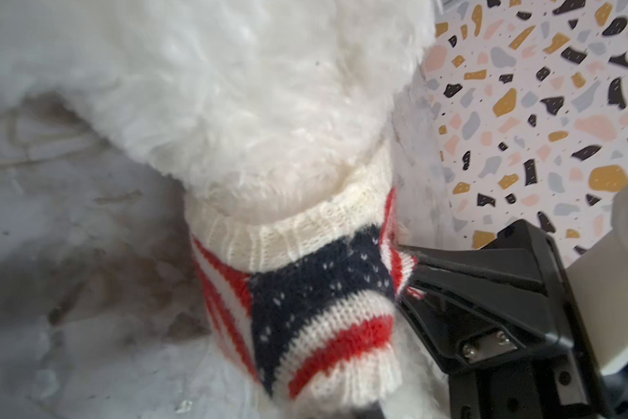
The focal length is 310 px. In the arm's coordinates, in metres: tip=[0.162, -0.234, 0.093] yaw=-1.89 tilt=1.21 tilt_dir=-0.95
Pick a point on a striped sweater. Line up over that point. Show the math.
Striped sweater: pixel (304, 280)
Going straight down, the gripper lands at: (178, 400)
Offset right in the image ≈ -0.019 m (as if seen from straight overhead; perspective puts the point's pixel right of the landing spot)
Offset up in the image ≈ 0.034 m
Image right, in the arm's axes = (cos(yaw), sin(yaw)) = (cos(-1.89), sin(-1.89)) = (-0.314, -0.949)
Image up, in the arm's axes = (-sin(yaw), cos(yaw)) = (0.949, -0.314)
Move = offset right × image right + offset up × image up = -0.019 × (-0.314, -0.949) + 0.034 × (0.949, -0.314) = (0.038, 0.007) m
New position = tip + move = (0.162, -0.234) + (0.038, 0.007) = (0.200, -0.227) m
Length of the move = √(0.038² + 0.007²) = 0.039 m
Lined up before the move (within 0.02 m)? 0.039 ≥ 0.02, so no
